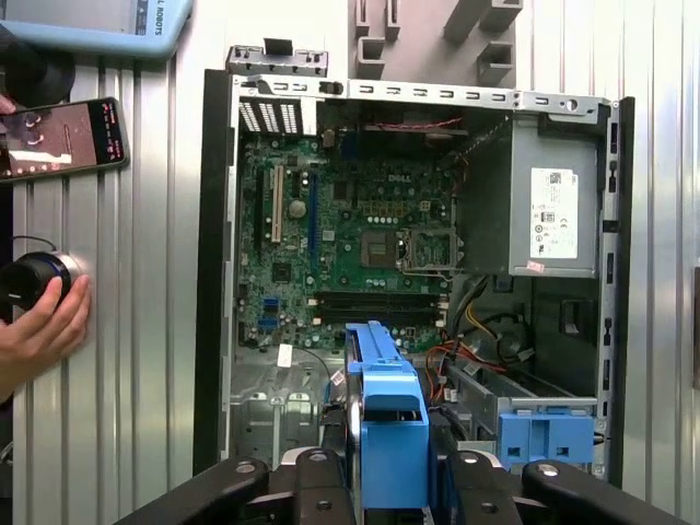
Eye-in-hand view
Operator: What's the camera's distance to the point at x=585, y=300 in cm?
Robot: I'd estimate 38.0 cm.
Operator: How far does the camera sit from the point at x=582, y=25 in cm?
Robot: About 54.1 cm.
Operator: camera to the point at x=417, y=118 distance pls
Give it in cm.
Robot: Around 36.4 cm.
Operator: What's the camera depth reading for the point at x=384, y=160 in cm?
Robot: Close to 50.5 cm.
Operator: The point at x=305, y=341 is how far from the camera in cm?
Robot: The camera is 49.5 cm from the point at x=305, y=341.
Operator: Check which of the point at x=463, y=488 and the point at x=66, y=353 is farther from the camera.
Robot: The point at x=66, y=353 lies farther out.
